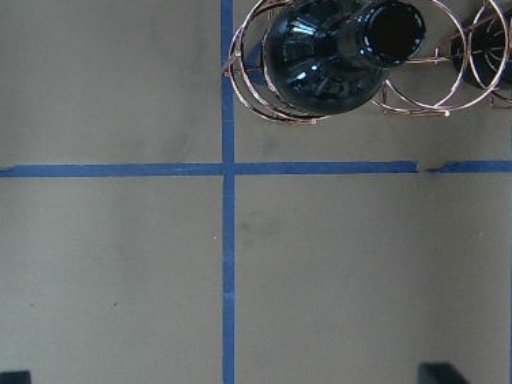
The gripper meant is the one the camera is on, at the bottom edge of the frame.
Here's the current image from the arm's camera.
Figure out the distance from the fingertips to the bottle near (343, 30). (in centimeters)
18.2 cm
